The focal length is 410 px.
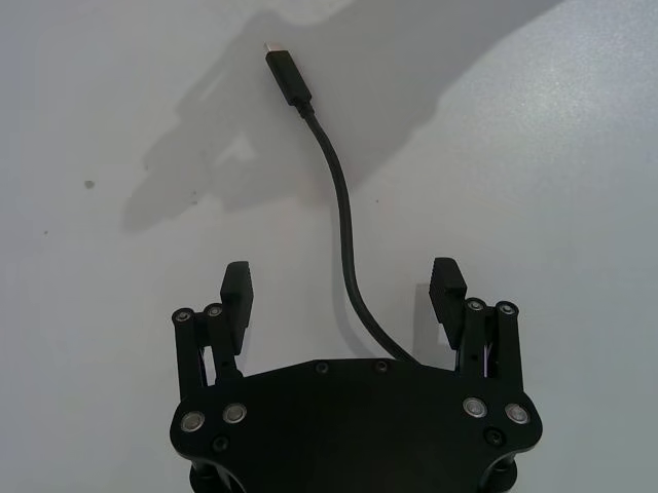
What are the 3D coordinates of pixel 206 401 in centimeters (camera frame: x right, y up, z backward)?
(-3.3, -4.1, -10.9)

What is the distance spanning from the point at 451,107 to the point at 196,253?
0.172m

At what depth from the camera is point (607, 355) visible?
198 millimetres

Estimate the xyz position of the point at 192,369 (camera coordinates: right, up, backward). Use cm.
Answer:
(-4.6, -4.2, -13.8)

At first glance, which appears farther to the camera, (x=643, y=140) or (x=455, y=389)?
(x=643, y=140)

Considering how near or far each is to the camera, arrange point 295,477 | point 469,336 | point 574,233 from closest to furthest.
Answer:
point 295,477
point 469,336
point 574,233

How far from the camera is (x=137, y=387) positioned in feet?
0.731

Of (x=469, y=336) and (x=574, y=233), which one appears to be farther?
(x=574, y=233)

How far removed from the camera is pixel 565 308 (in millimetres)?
205

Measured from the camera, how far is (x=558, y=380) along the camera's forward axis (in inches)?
7.85

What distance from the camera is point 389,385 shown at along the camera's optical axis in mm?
110

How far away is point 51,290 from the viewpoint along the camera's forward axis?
0.812 ft

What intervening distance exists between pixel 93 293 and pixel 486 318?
222 mm

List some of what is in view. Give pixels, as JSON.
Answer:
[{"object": "cable", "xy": [345, 221]}]

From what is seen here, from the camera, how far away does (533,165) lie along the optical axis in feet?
0.723

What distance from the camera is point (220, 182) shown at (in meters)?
0.245

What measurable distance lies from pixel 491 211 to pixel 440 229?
0.030 meters

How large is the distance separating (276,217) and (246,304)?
8.0 centimetres
